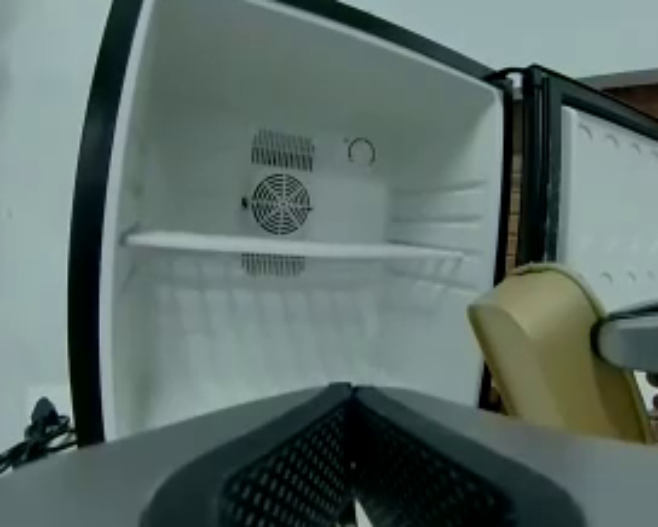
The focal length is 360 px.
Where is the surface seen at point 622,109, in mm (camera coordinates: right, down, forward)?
(386, -192, 365)

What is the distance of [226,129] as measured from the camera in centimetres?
43.2

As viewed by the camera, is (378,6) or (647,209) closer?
(647,209)

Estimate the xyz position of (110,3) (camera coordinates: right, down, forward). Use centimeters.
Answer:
(-41.5, -46.4, 51.6)

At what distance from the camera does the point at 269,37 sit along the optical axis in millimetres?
282

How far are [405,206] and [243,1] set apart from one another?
352 mm

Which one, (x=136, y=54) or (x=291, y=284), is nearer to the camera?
(x=136, y=54)

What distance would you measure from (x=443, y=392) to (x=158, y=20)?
493mm

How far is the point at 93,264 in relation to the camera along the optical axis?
21.7cm

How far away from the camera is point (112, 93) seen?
20.5 cm

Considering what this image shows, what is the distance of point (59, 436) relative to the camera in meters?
0.355

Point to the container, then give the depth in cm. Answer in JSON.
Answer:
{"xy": [555, 356], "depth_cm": 17.1}

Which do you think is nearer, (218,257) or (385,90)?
(385,90)

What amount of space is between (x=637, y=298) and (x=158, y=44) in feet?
2.091

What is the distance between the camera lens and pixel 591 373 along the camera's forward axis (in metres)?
0.165

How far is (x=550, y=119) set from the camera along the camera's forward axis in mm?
327

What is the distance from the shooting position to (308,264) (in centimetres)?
51.0

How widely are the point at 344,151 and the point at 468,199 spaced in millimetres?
196
